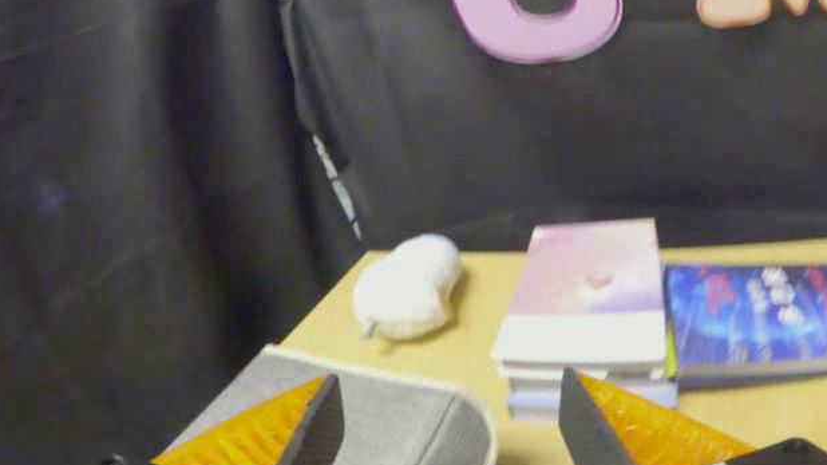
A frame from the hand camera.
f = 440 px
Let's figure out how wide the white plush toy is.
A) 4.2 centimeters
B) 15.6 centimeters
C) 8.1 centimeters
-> B
